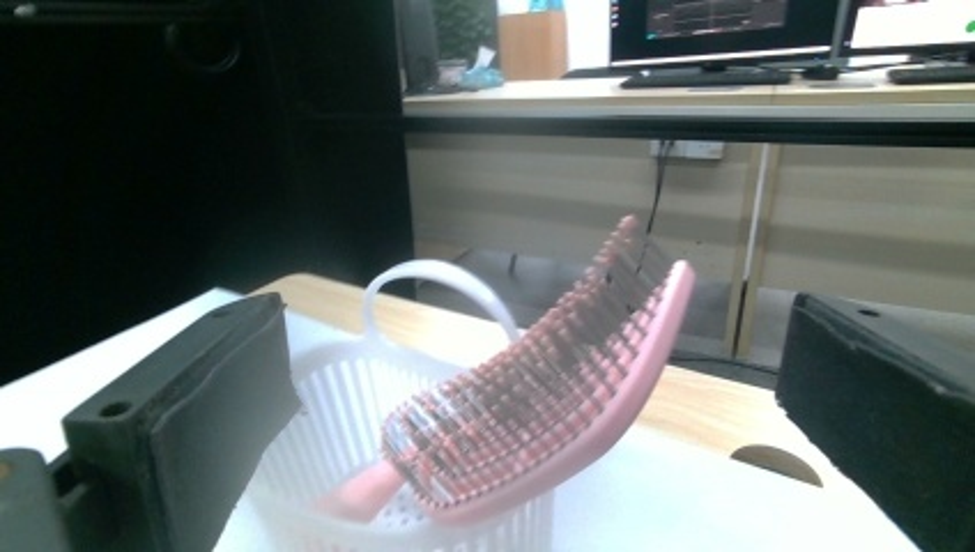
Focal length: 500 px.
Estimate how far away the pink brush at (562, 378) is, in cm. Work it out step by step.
Real size ≈ 10.5 cm
Edge pixels: (419, 498), (691, 271)
Size in pixels = √((691 − 419)² + (498 − 271)²) = 354 px
Distance = focal length × real size ÷ size in pixels = 500 × 10.5 ÷ 354 = 14.8 cm
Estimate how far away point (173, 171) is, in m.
1.316
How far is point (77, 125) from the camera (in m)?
1.109
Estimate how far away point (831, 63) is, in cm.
129.6
